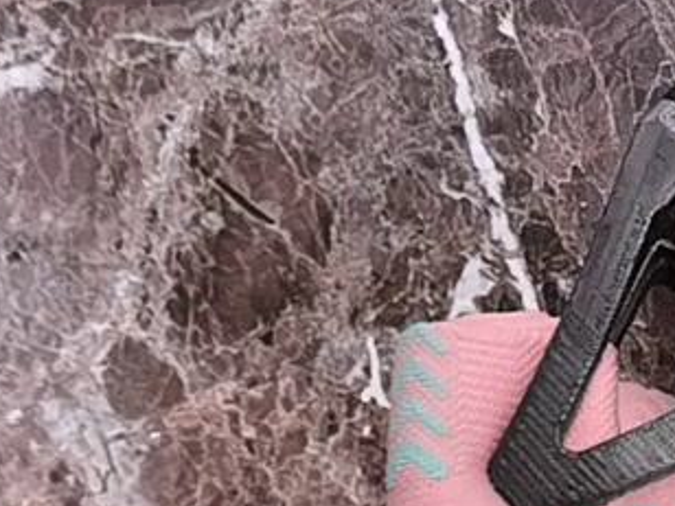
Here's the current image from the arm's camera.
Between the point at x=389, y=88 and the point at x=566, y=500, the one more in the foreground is the point at x=566, y=500.
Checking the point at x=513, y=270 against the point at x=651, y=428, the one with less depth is the point at x=651, y=428.
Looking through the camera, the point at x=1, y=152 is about 0.157 m away.
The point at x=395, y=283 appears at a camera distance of 0.176 m.
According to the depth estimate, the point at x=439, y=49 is 0.215 m from the camera.
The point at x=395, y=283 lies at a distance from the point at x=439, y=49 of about 0.079 m.
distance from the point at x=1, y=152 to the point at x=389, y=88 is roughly 0.103 m
